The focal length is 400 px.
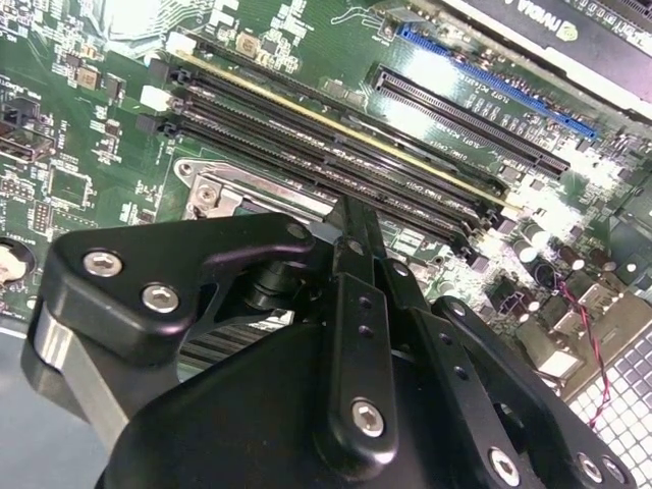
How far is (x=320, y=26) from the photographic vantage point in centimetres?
15.1

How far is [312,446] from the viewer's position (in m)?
0.062

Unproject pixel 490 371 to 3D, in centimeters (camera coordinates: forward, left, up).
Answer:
(10.2, -4.2, -3.3)

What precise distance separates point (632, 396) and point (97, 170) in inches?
10.06

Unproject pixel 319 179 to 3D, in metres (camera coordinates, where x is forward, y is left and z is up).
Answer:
(0.176, 0.002, 0.027)

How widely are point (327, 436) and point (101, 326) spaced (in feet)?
0.133

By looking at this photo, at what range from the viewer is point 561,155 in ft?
0.584

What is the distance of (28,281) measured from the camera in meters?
0.205

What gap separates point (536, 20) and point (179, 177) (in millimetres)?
144

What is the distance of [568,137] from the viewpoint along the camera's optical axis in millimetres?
174

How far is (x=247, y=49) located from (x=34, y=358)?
125mm

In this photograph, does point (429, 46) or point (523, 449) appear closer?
point (523, 449)

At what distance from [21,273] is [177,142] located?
0.106 m

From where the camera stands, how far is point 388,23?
0.151 m

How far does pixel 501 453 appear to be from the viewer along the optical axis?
67mm

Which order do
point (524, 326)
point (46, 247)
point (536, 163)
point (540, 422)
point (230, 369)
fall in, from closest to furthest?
point (230, 369) < point (540, 422) < point (536, 163) < point (46, 247) < point (524, 326)

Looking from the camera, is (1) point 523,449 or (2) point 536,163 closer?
(1) point 523,449

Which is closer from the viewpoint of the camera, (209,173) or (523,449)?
(523,449)

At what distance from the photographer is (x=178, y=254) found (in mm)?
82

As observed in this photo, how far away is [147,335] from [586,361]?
8.42 inches

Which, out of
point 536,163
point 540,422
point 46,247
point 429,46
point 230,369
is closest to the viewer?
point 230,369

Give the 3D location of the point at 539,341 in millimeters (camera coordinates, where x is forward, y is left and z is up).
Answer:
(208, -112, -52)

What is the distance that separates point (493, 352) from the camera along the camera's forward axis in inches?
4.08
